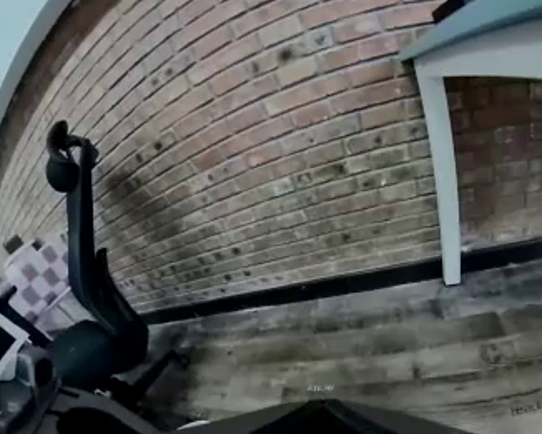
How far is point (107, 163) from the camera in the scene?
3.231 feet

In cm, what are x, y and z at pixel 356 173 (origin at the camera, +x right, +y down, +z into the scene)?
(25.0, -13.6, 73.0)

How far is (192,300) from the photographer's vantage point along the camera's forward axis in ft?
4.122

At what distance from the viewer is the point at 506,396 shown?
0.331 meters

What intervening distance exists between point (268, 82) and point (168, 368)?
1216 mm

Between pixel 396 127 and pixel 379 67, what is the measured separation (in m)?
0.163

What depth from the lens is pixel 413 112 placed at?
605mm

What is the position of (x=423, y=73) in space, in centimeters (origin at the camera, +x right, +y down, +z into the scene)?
(33.7, -36.1, 51.3)

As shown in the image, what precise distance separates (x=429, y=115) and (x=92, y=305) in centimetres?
104.2

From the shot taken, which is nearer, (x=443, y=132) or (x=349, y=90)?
(x=443, y=132)

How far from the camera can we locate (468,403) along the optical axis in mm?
375

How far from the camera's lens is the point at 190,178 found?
0.910m

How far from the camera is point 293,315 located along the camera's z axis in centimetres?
96.8

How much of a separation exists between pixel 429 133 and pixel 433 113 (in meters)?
0.058

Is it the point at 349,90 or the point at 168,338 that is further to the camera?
the point at 168,338

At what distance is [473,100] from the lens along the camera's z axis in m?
0.533

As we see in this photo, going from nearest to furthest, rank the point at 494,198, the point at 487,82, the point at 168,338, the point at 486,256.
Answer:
the point at 487,82, the point at 494,198, the point at 486,256, the point at 168,338

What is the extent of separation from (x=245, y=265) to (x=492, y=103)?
1.009 meters

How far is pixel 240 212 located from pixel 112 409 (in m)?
0.782

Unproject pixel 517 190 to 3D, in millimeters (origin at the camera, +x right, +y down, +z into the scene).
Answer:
(748, -131, 565)

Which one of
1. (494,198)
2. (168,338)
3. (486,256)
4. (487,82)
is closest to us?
(487,82)

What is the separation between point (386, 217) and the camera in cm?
75.7
